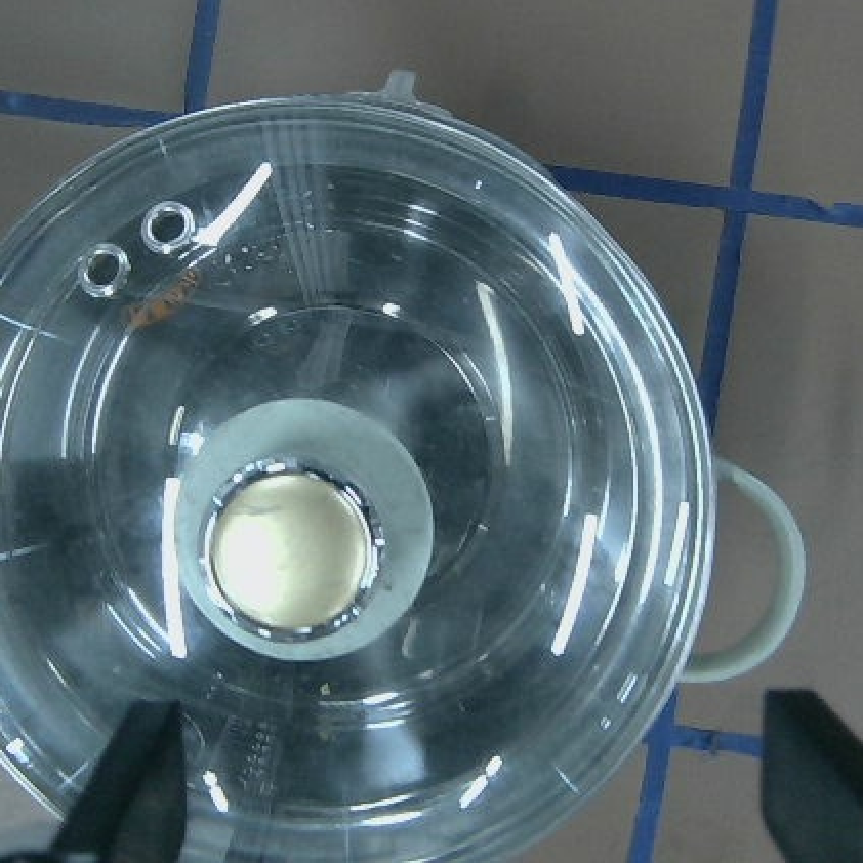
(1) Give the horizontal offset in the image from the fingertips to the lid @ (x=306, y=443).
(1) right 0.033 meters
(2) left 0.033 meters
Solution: 2
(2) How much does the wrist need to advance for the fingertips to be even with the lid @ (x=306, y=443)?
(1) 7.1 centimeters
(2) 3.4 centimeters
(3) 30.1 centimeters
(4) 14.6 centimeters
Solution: 1
